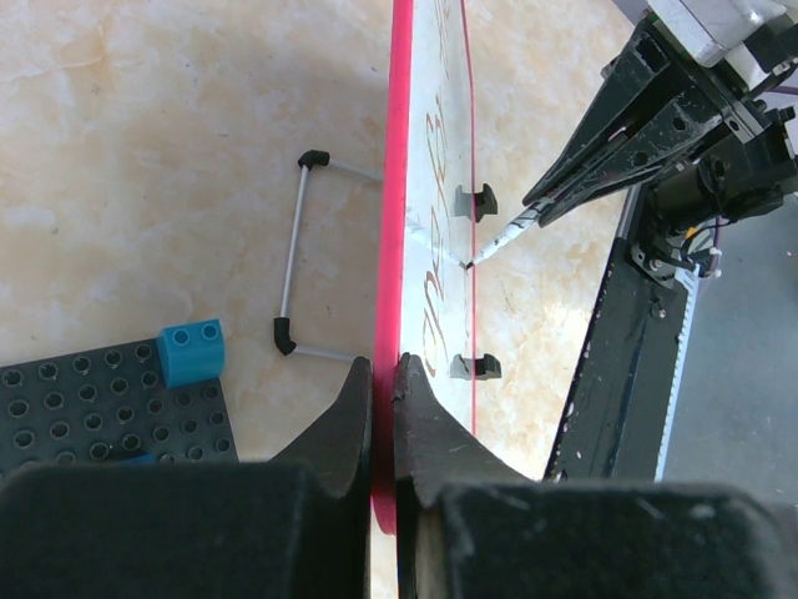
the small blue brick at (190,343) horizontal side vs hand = left
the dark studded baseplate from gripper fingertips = 9 in
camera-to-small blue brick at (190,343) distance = 12 in
